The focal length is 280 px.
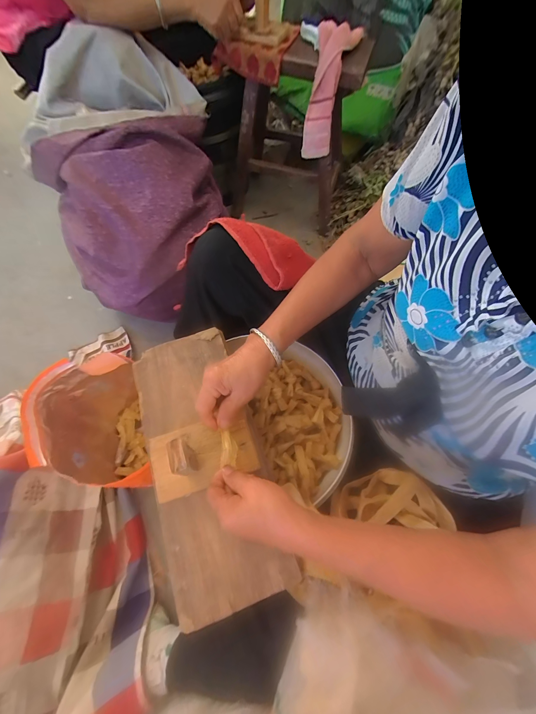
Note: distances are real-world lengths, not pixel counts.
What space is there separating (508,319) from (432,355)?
0.081m

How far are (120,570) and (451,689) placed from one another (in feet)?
2.005

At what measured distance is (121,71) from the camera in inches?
24.21

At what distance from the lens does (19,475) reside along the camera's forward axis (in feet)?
1.751

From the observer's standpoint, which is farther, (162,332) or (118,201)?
(162,332)

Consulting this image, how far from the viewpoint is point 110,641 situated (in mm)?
511

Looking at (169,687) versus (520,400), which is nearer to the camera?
(520,400)

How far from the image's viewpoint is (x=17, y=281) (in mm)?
908

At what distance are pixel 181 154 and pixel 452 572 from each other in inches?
32.01

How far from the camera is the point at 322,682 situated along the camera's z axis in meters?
0.285

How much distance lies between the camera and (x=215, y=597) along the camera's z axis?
34.4 centimetres

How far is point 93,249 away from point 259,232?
402mm

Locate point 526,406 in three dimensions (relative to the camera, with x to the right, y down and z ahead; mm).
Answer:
(201, 39, 215)

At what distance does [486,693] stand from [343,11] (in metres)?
1.543

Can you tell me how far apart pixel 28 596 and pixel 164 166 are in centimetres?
84.5

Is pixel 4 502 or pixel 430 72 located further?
pixel 430 72

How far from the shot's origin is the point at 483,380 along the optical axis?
243mm

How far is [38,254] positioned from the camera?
0.907m

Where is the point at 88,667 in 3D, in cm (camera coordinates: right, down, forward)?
(-31.6, 54.8, 48.7)

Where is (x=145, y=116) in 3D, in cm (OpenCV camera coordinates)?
(-27.7, -54.6, 62.6)

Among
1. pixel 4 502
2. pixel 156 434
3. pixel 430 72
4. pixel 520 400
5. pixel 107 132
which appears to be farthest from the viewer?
pixel 430 72

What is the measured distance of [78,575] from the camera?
537 millimetres

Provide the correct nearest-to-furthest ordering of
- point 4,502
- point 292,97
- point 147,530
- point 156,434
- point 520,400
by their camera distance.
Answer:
1. point 520,400
2. point 156,434
3. point 4,502
4. point 147,530
5. point 292,97
